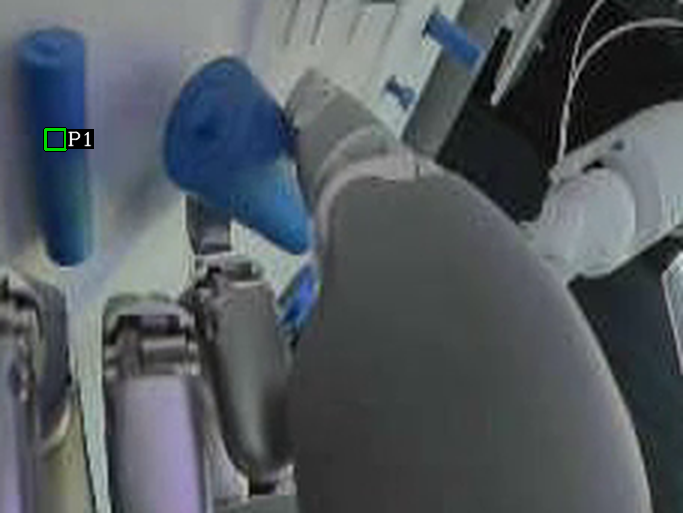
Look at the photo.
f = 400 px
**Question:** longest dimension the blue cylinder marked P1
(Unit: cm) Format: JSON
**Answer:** {"estimate_cm": 4.8}

